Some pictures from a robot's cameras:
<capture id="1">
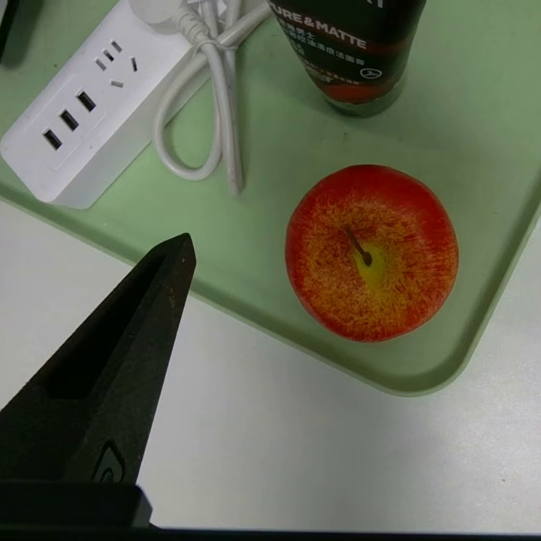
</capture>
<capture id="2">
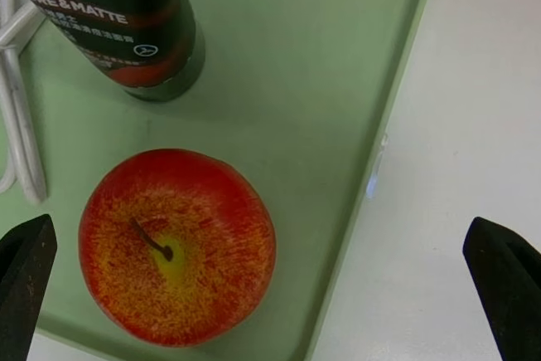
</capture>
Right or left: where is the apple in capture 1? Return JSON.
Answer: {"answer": "right"}
